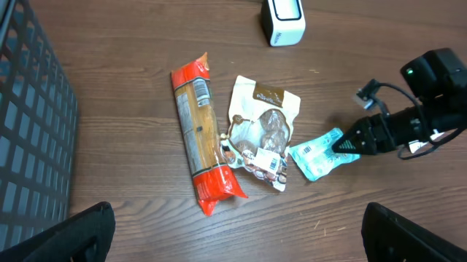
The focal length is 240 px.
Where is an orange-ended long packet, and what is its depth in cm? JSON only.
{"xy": [214, 180], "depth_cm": 39.0}
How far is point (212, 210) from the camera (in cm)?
41.4
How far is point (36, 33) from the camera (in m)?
0.27
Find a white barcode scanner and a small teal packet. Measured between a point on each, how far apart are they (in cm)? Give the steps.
White barcode scanner: at (282, 17), depth ≈ 56.1 cm
Small teal packet: at (315, 157), depth ≈ 46.7 cm
Offset across the image ≈ 32.6 cm
Depth offset = 56.1 - 46.7 = 9.4 cm
Straight-line distance = √(offset across the image² + depth offset²) = √(32.6² + 9.4²) = 33.9 cm
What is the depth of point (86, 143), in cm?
42.4
